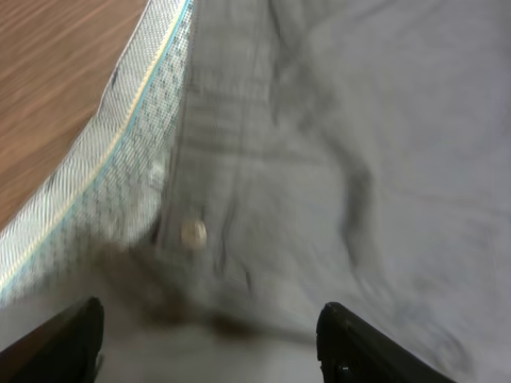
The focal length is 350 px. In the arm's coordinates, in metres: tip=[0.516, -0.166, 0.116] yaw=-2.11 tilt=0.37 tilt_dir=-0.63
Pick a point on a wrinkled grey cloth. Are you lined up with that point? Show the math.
Wrinkled grey cloth: pixel (362, 170)
Spot straight below the gripper: (205, 229)
Gap right in the picture ≈ 0.096 m
Gap up in the picture ≈ 0.036 m
Picture right, in the arm's axes = (cos(yaw), sin(yaw)) = (cos(-2.11), sin(-2.11)) = (-0.513, -0.858)
Picture up, in the arm's axes = (-sin(yaw), cos(yaw)) = (0.858, -0.513)
Move = gap right * picture right + gap up * picture up = 0.096 * (-0.513, -0.858) + 0.036 * (0.858, -0.513) = (-0.018, -0.101) m
New position = tip + move = (0.516, -0.166) + (-0.018, -0.101) = (0.498, -0.267) m
Distance to move = sqrt((-0.018)^2 + (-0.101)^2) = 0.103 m
Lined up (within 0.02 m)? 0.103 >= 0.02, so no
